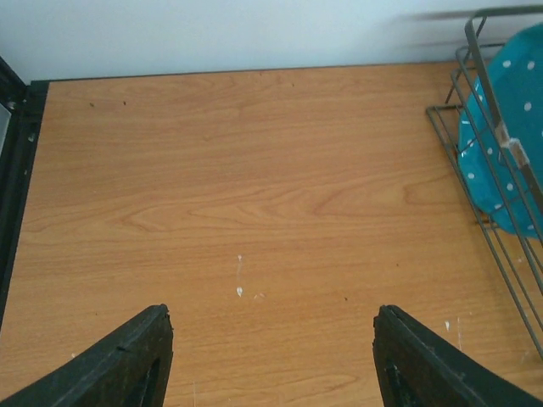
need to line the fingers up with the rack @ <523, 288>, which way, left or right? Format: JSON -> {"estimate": "right"}
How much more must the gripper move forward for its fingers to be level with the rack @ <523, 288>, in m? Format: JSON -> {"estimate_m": 0.204}
